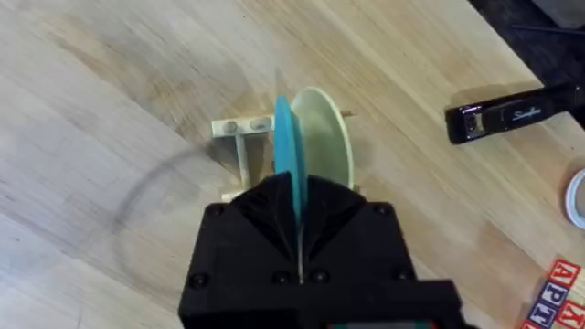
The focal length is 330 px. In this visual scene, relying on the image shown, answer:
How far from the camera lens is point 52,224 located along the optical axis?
0.928 ft

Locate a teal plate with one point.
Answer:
(292,152)

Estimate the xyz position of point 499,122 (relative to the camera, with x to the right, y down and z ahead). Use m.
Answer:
(0.203, -0.038, 0.334)

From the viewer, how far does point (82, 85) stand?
0.284 meters

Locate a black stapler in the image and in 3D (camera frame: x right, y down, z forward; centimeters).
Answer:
(503, 112), at (20.4, -4.6, 33.1)

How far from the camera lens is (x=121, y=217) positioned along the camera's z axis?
29.7cm

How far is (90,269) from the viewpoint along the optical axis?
29.2 cm

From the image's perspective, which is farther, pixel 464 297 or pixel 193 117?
pixel 464 297

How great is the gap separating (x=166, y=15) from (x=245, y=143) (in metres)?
0.134

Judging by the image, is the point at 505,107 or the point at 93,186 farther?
the point at 505,107

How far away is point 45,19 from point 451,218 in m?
0.444

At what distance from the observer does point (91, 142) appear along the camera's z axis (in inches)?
11.33

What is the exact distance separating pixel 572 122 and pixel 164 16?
0.503 meters

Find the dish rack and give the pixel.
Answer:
[239,134]

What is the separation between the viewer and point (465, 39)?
384 millimetres

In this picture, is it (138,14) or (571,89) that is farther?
(571,89)

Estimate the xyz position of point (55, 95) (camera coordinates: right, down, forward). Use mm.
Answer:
(-202, -54, 279)

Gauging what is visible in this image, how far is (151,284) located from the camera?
0.306 meters

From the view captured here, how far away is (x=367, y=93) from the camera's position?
0.355 metres

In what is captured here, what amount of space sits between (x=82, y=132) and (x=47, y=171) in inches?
1.65

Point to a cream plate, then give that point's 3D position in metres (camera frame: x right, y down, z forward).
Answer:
(327, 146), at (0.022, -0.009, 0.242)
